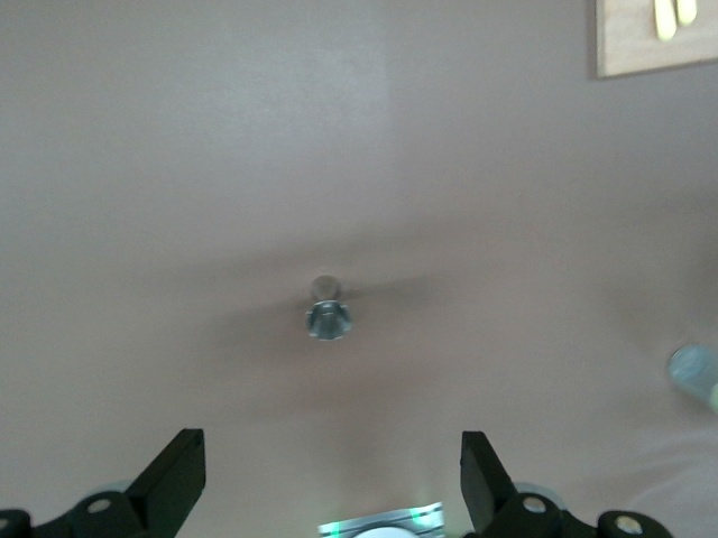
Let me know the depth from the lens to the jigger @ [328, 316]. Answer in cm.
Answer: 49.2 cm
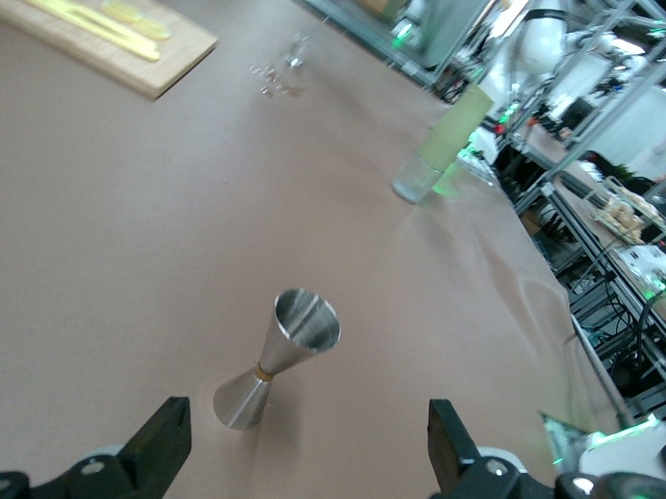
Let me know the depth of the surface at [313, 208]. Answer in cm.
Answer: 58.5 cm
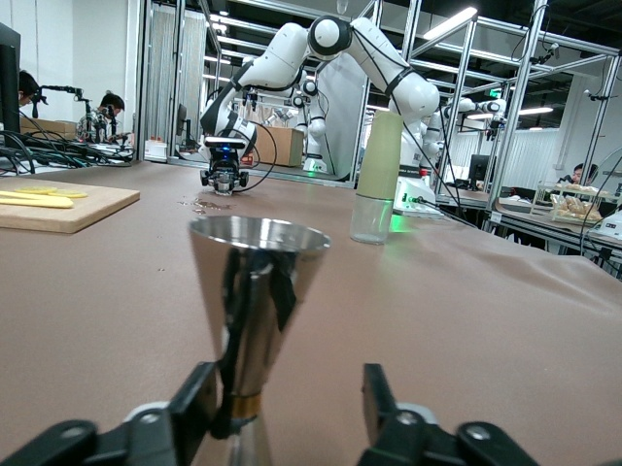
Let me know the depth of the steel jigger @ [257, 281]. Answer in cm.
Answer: 10.3 cm
